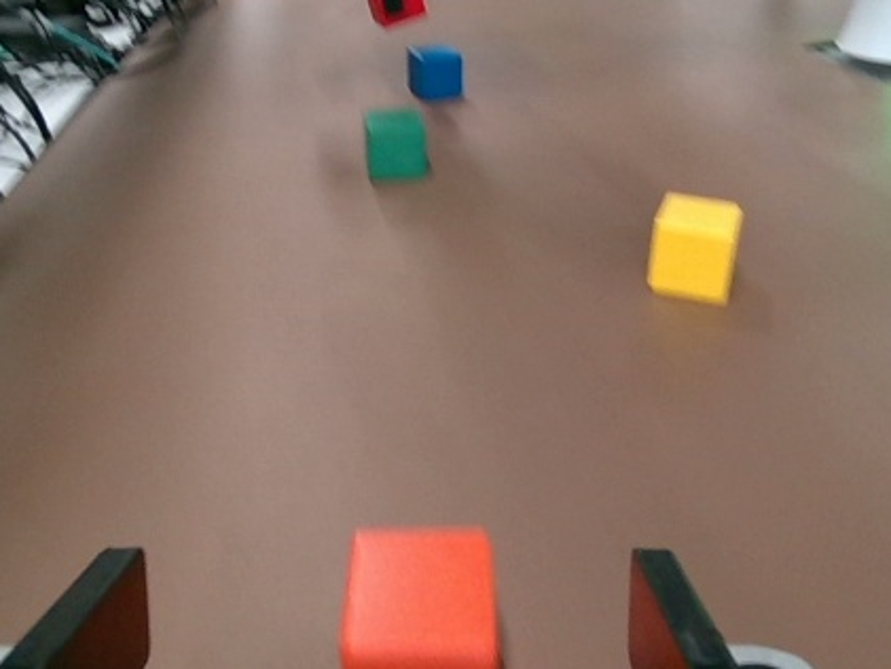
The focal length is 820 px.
* **the small plain blue cube @ x=432, y=66 span across:** 2in
* **the yellow cube @ x=697, y=231 physical width:** 2in
